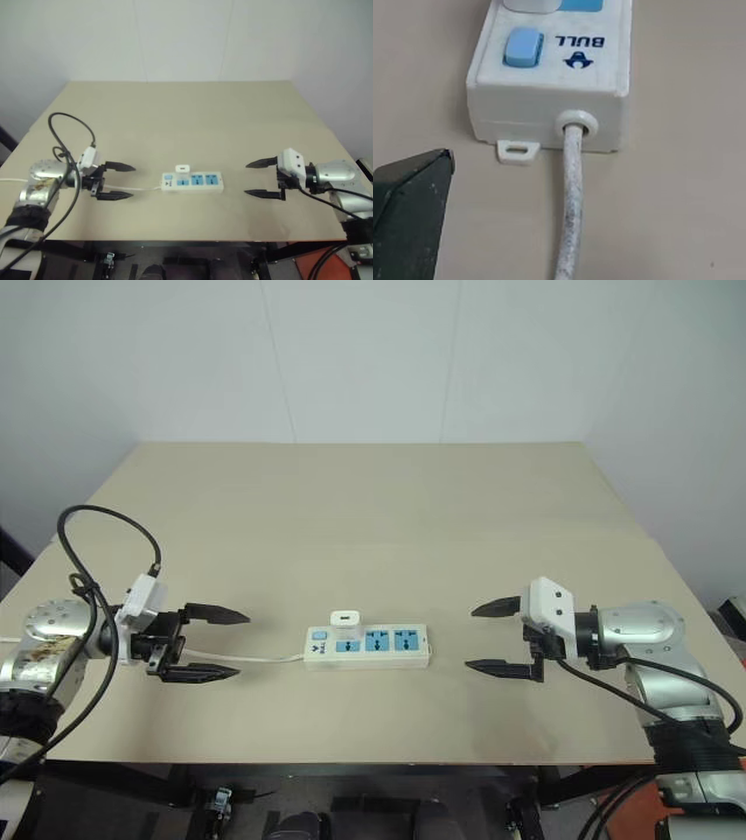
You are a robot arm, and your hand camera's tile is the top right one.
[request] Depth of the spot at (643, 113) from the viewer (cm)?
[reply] 21.5
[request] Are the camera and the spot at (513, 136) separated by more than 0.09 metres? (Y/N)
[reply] Y
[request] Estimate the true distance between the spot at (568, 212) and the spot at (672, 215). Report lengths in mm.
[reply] 37
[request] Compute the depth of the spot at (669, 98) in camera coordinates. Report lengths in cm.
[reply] 21.9
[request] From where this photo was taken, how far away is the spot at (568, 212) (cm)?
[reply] 17.6
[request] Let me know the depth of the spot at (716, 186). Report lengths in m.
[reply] 0.191
